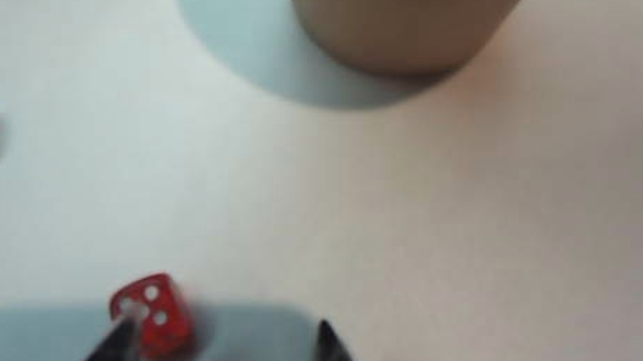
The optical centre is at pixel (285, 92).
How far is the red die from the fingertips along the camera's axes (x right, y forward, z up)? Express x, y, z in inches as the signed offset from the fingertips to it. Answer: (-0.5, 0.8, -0.2)
